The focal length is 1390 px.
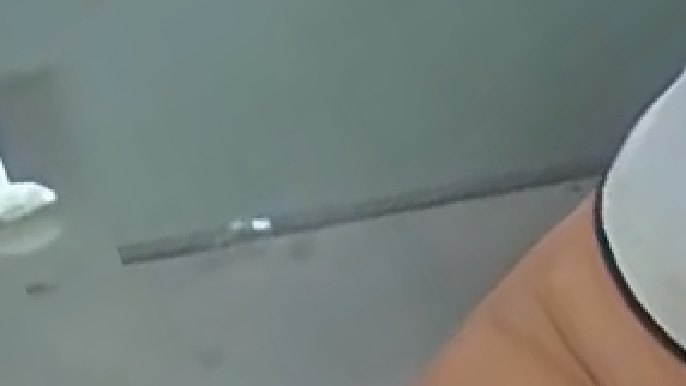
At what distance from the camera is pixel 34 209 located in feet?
1.90

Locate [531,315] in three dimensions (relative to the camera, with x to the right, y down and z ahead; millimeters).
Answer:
(44, 28, 325)

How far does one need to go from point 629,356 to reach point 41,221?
0.32 m

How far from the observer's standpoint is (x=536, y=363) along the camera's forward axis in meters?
0.32

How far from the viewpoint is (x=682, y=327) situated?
30.8 cm

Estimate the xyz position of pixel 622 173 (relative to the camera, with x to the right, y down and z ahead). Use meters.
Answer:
(0.065, -0.004, 0.326)

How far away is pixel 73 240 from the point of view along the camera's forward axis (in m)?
0.58

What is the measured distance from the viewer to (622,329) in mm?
325

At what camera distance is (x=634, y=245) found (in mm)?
317

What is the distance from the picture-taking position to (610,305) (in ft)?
1.07

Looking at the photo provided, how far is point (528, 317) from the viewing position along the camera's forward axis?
32.4cm

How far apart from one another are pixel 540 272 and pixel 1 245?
297 mm

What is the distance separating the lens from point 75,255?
0.57m

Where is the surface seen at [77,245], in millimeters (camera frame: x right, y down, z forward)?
(-110, 22, 573)
